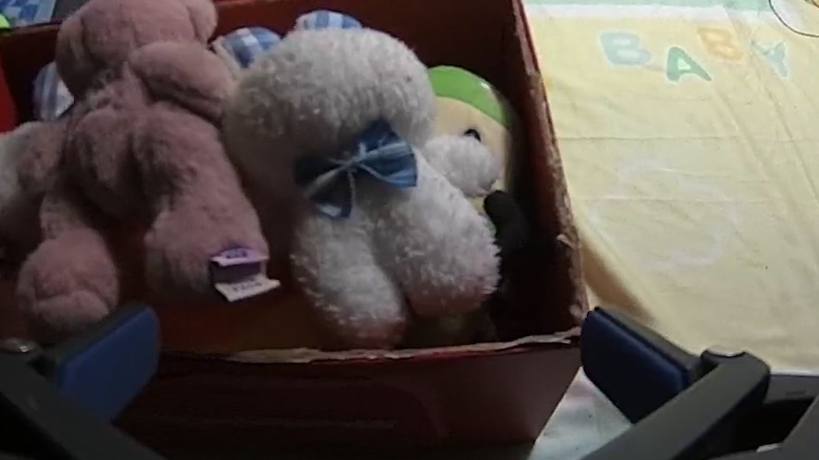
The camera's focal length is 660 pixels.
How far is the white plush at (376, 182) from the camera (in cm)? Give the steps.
Real size ≈ 10.8 cm
Opposite edges: (296, 31), (446, 315)
Size in pixels = √((446 − 296)² + (315 − 31)²) = 321 px
Distance from the camera = focal length × real size / size in pixels = 660 × 10.8 / 321 = 22.2 cm
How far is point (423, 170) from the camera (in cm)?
21.9
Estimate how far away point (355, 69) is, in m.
0.216
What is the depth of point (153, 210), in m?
0.209
